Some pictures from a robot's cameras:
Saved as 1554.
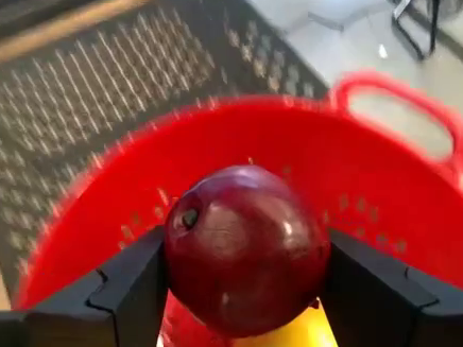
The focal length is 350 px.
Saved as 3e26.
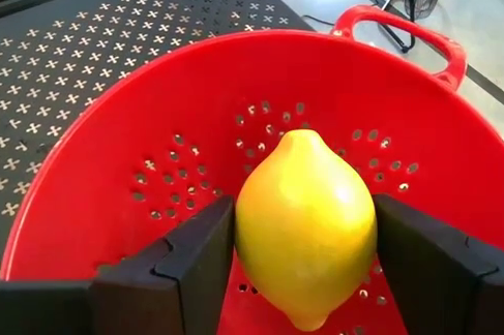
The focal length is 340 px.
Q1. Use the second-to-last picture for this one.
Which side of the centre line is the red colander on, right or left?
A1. right

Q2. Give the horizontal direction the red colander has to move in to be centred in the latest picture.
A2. right

